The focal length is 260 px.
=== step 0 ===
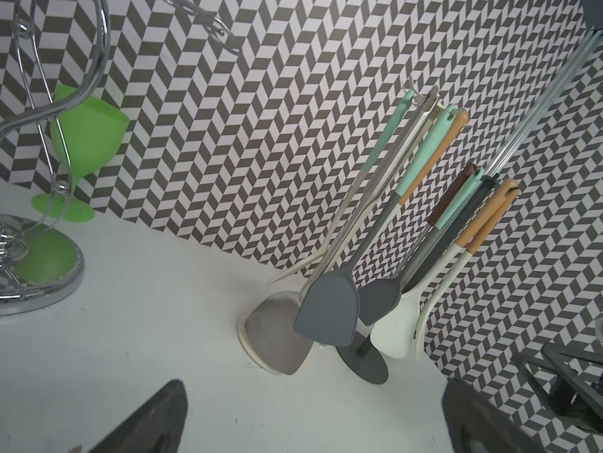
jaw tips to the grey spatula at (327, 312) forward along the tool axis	8.3 inches.
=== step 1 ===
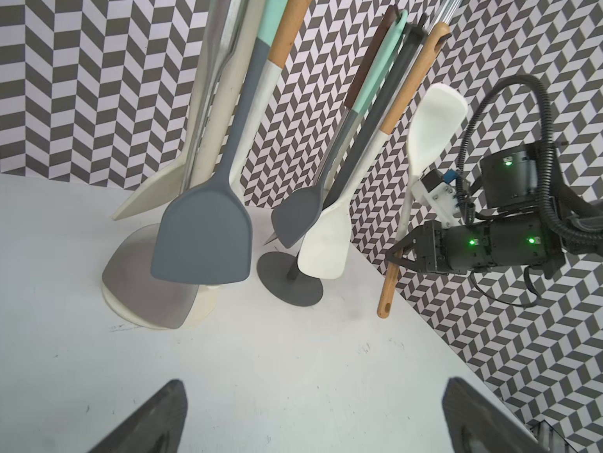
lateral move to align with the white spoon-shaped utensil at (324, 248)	Right: 1.6 inches.
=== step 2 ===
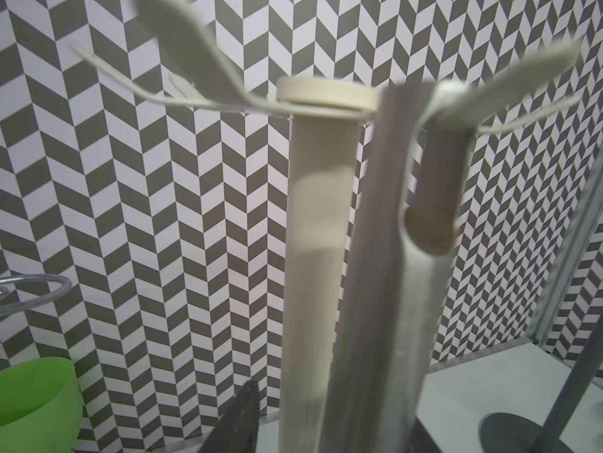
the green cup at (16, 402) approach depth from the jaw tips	4.2 inches.
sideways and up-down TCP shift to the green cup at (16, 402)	Left: 11.8 inches, then down: 7.2 inches.
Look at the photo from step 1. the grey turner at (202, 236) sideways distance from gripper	Left: 3.8 inches.
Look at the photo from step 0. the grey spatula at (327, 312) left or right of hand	Right.
